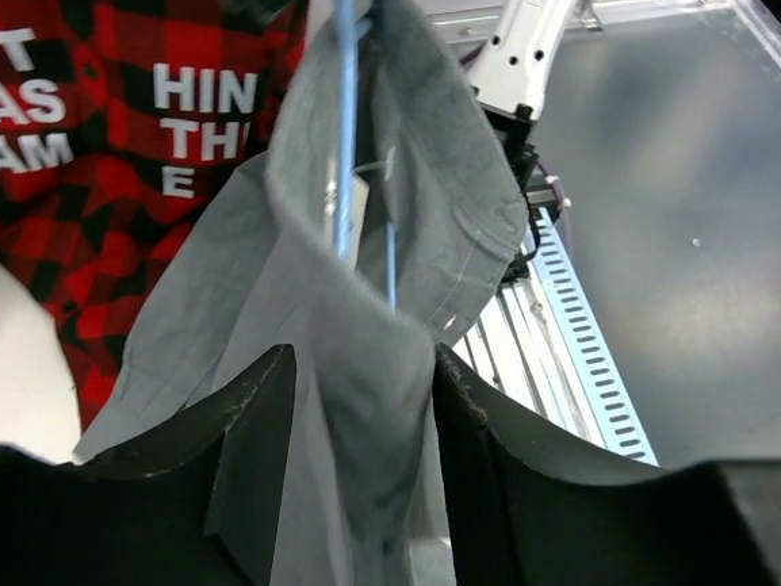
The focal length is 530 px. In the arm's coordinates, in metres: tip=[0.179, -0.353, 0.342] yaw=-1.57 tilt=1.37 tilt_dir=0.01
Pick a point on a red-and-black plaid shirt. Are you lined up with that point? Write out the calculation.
Red-and-black plaid shirt: at (94, 99)
Where the gripper would land if it went straight down: (370, 504)
Offset right in the picture ≈ -0.224 m
Offset up in the picture ≈ 0.287 m
Picture right, in the arm's axes = (cos(yaw), sin(yaw)) = (cos(-1.57), sin(-1.57)) = (0.001, -1.000)
Picture up, in the arm's axes = (-sin(yaw), cos(yaw)) = (1.000, 0.001)
Move = offset right · picture right + offset up · picture up = -0.224 · (0.001, -1.000) + 0.287 · (1.000, 0.001) = (0.287, 0.224) m
New position = tip + move = (0.179, -0.353) + (0.287, 0.224) = (0.466, -0.129) m
Length of the move = √(0.287² + 0.224²) = 0.364 m
Lined up (within 0.02 m)? 0.364 ≥ 0.02, so no
